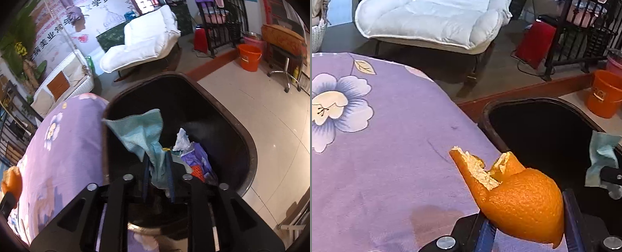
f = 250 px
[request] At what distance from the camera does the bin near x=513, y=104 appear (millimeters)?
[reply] Estimated at 426 millimetres.
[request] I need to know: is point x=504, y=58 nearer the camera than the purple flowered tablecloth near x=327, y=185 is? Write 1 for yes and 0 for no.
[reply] 0
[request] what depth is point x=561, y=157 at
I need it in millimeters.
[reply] It's 479 millimetres away.
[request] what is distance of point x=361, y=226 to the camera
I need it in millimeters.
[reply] Approximately 186 millimetres.
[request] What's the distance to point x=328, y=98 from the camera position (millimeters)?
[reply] Around 302 millimetres.
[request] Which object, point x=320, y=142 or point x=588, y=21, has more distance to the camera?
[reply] Point x=588, y=21 is further.
